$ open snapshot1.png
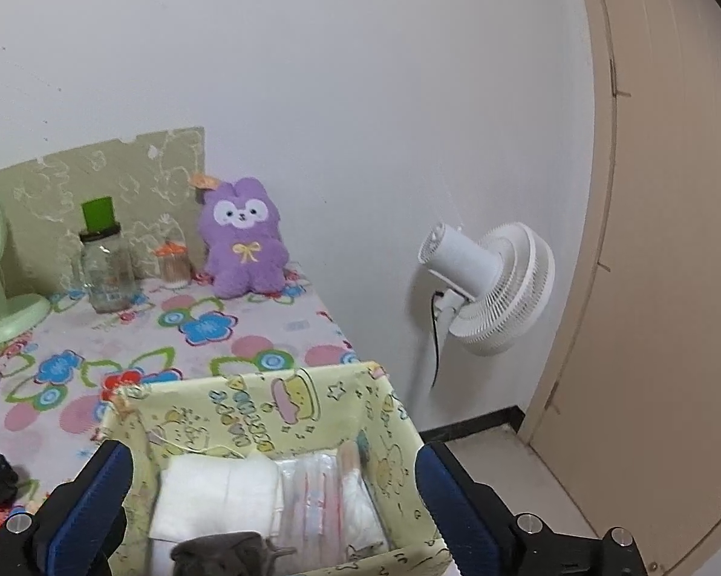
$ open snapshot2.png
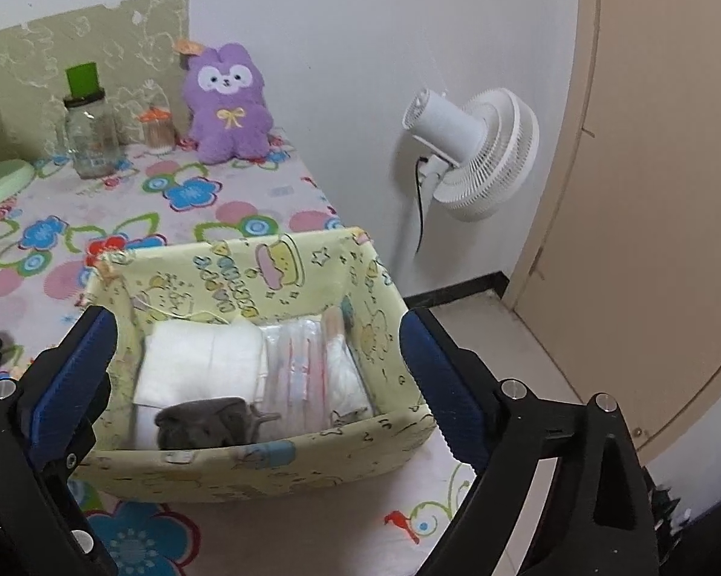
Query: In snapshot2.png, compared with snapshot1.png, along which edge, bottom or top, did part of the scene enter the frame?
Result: bottom
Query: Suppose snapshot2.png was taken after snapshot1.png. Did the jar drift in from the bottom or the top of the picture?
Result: the bottom
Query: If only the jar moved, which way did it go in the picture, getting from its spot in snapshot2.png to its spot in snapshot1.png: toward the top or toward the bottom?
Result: toward the bottom
